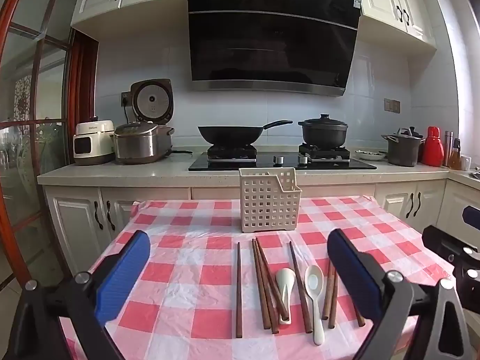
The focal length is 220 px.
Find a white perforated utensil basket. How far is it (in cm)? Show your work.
Position in the image: (270, 193)
Edges: (240, 200), (299, 198)
Apparent size = sqrt((299 - 240)^2 + (200 - 198)^2) = 59 px
True size: about 14.7 cm
Depth = focal length * true size / apparent size = 220 * 14.7 / 59 = 54.8 cm
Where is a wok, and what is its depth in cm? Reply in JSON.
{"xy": [223, 136], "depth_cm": 92.9}
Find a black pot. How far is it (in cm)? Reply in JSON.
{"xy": [326, 133], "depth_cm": 93.8}
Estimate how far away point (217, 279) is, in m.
0.358
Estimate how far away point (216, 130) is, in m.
0.908
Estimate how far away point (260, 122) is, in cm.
129.6
